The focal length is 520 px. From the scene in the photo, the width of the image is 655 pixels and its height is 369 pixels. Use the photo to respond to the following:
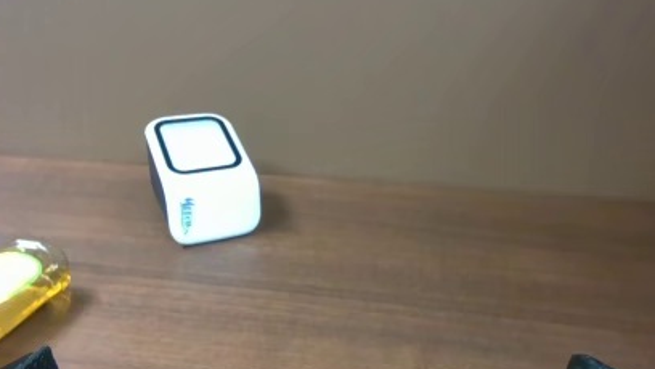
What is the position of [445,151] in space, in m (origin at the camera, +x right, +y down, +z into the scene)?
(0.137, -0.038, 0.611)

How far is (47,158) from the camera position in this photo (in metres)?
0.634

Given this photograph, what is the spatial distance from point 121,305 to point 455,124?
1.308ft

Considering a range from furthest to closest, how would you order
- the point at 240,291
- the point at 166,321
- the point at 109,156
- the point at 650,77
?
the point at 109,156
the point at 650,77
the point at 240,291
the point at 166,321

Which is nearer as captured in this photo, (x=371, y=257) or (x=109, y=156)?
(x=371, y=257)

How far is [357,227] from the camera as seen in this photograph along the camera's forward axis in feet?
1.735

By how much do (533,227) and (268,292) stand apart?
0.298 meters

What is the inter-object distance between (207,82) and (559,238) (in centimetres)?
41.2

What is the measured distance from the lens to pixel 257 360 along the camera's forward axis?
13.88 inches

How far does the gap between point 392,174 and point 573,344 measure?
0.291 m

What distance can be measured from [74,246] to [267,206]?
19.2 cm

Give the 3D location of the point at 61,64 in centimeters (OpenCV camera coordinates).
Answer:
(-30.7, -13.8, 58.9)

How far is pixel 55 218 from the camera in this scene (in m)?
0.503

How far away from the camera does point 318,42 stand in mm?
563

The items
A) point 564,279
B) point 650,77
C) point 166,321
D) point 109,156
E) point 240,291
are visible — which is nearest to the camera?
point 166,321

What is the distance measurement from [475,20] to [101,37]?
15.99 inches

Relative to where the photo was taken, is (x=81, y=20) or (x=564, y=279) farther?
(x=81, y=20)

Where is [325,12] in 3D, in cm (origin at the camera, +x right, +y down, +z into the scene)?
(-0.3, -18.1, 54.8)

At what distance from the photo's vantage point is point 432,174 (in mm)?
624

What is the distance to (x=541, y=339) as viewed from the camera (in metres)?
0.391

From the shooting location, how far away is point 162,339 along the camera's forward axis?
36.4 cm

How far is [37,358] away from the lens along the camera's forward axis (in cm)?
8.7
